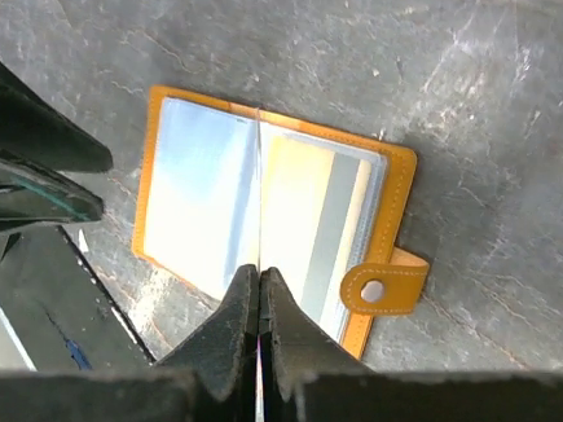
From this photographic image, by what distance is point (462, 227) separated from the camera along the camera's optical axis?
202 mm

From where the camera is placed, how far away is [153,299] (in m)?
0.31

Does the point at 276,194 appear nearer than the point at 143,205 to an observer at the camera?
Yes

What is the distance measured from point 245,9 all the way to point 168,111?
0.223 feet

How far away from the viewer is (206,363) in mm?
81

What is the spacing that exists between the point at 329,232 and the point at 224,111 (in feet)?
0.28

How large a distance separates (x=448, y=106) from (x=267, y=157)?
3.37 inches

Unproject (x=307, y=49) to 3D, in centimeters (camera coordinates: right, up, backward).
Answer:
(1.2, 7.5, -23.6)

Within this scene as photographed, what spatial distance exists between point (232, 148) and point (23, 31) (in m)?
0.23

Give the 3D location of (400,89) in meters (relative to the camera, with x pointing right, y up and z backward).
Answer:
(0.049, 0.050, -0.212)

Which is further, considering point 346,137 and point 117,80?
point 117,80

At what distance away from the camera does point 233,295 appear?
4.66 inches

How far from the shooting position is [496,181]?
193 millimetres

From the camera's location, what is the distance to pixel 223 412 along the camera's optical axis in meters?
0.04

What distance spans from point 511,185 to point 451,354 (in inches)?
2.84

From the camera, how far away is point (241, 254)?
0.847 ft

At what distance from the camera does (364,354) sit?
23.2 centimetres

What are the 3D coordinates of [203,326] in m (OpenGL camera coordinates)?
(-0.015, -0.023, -0.099)

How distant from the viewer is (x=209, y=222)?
0.881ft

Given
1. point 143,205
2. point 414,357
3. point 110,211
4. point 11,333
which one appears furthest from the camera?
point 11,333

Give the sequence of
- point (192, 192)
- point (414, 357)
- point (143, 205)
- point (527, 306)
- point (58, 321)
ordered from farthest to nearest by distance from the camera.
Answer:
point (58, 321) → point (143, 205) → point (192, 192) → point (414, 357) → point (527, 306)

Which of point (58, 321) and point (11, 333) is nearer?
point (58, 321)
